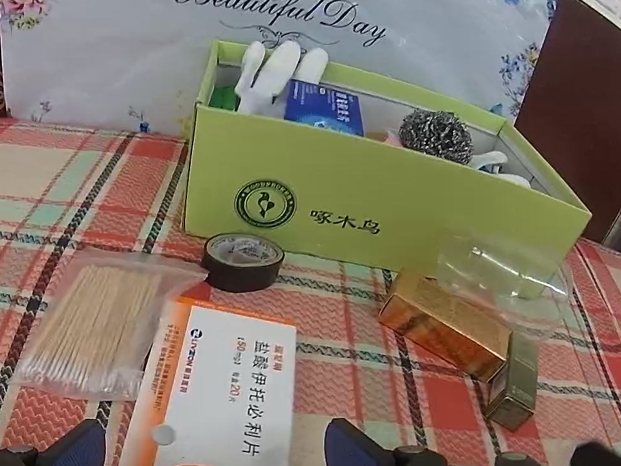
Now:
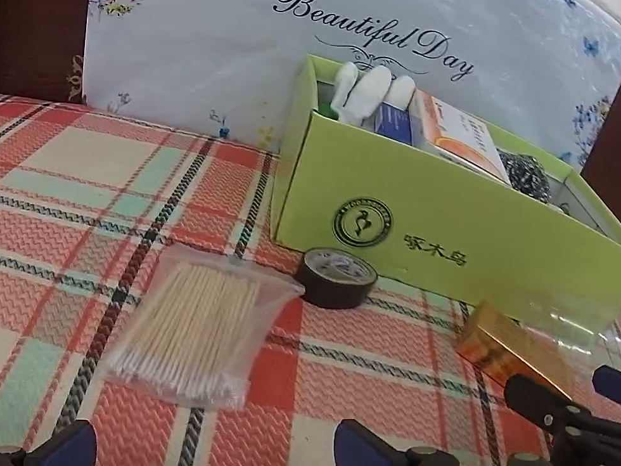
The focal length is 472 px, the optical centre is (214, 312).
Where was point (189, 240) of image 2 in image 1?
[99, 242]
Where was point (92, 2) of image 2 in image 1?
[2, 19]
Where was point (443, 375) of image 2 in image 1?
[360, 347]
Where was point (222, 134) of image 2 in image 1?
[142, 128]
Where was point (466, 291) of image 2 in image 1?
[385, 259]
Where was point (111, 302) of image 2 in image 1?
[26, 311]
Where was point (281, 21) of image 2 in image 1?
[185, 11]
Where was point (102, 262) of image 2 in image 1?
[18, 274]
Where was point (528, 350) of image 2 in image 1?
[454, 315]
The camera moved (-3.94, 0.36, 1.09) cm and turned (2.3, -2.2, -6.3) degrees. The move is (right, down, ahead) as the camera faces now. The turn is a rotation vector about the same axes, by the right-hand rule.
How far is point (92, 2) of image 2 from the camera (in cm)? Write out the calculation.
Match in image 1: (2, 19)
Lens distortion: too large to triangulate
Estimated depth ≈ 33.0 cm
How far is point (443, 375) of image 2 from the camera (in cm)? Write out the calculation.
Match in image 1: (360, 347)
Lens distortion: too large to triangulate
Estimated depth ≈ 23.7 cm
